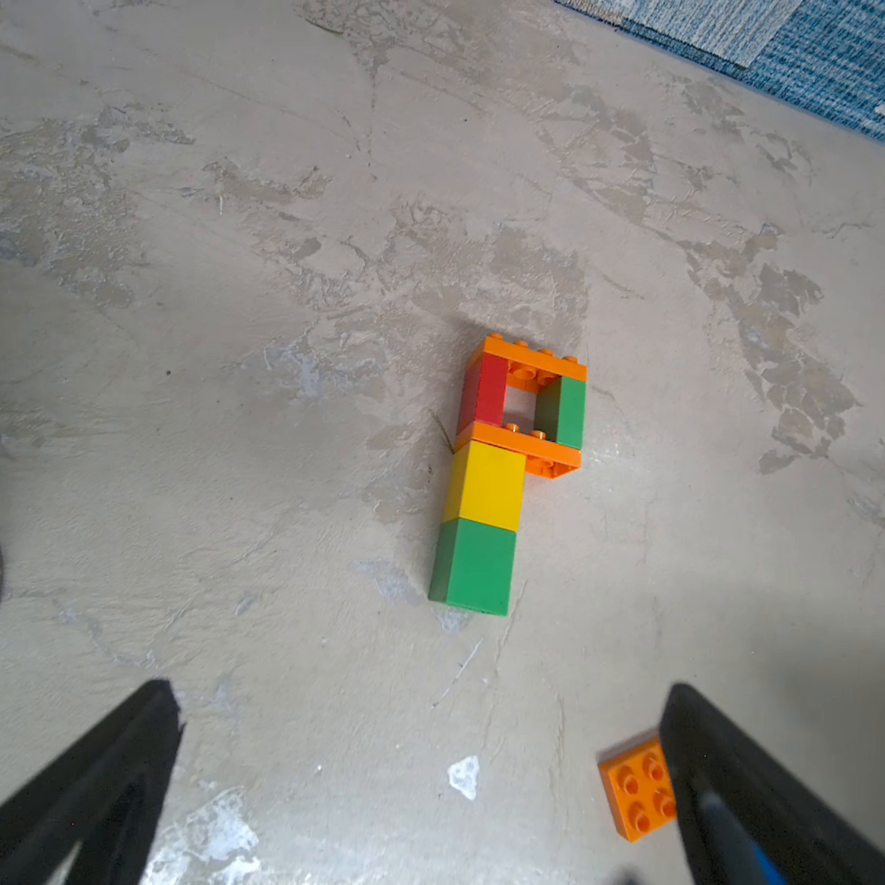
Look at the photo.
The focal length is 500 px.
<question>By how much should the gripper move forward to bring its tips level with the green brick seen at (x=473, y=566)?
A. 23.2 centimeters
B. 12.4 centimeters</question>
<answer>B</answer>
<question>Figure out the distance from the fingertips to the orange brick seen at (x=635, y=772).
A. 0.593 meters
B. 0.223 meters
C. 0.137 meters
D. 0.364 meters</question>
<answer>B</answer>
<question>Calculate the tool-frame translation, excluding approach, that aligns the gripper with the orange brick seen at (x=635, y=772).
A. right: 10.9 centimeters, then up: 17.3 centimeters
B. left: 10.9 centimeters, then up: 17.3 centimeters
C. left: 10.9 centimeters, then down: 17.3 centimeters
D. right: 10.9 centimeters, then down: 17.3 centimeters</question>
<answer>D</answer>
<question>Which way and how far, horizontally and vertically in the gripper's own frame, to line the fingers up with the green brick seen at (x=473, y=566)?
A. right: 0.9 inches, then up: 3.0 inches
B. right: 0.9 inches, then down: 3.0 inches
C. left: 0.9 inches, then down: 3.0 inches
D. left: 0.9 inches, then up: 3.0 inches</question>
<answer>B</answer>
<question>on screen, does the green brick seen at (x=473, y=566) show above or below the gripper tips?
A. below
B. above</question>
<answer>B</answer>
